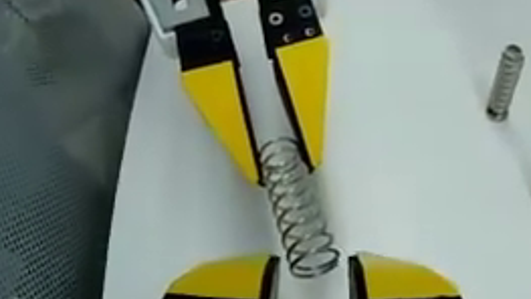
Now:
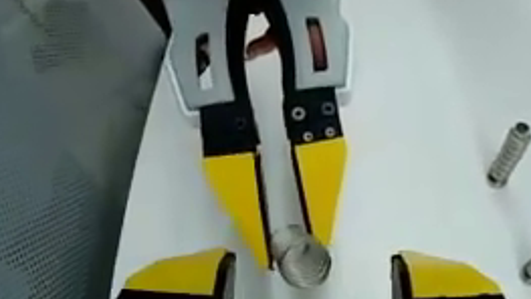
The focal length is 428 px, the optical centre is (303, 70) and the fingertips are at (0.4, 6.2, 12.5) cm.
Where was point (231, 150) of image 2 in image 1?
[208, 62]
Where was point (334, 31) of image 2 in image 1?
out of view
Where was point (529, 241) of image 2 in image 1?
out of view
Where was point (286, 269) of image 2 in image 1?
[279, 188]
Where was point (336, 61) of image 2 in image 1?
out of view
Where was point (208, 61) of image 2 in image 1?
out of view
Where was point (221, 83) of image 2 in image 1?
[195, 4]
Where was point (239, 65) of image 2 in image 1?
out of view
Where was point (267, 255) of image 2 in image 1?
[256, 169]
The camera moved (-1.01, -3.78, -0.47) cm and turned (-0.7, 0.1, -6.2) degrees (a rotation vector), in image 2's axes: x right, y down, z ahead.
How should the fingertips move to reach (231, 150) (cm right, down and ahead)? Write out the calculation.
Match in image 1: (208, 62)
Lens distortion: small
Corrected for the turn = (208, 62) rotated by (0.7, -0.1, 6.2) degrees = (209, 47)
Shift in y = 47 - 150 = -103 px
Pixels from centre = 47 - 70 = -23 px
Depth = (focal length * move down - pixels from centre * move ahead) / shift = (428 * (-3.78) - (-23) * (-0.47)) / (-103) = (-1617.84 - 10.81) / (-103) = -1628.65 / (-103) = 15.8 cm
Right of the camera = (x - centre x) * depth / focal length = (231 - 303) * 15.8 / 428 = -2.7 cm
Down from the camera = (y - centre y) * depth / focal length = (150 - 70) * 15.8 / 428 = 3.0 cm
From the fingertips = (right, down, depth) - fingertips = (-2.7, 3.0, 15.8) - (0.4, 6.2, 12.5) = (-3.1, -3.2, 3.3) cm
Between the fingers? no
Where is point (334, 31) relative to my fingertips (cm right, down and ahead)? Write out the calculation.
Match in image 1: out of view, so can't triangulate
Estimated depth: about 18.6 cm
Right of the camera = (x - centre x) * depth / focal length = (334 - 303) * 18.6 / 428 = 1.3 cm
Down from the camera = (y - centre y) * depth / focal length = (31 - 70) * 18.6 / 428 = -1.7 cm
From the fingertips = (right, down, depth) - fingertips = (1.3, -1.7, 18.6) - (0.4, 6.2, 12.5) = (0.9, -7.9, 6.1) cm
Between the fingers? no
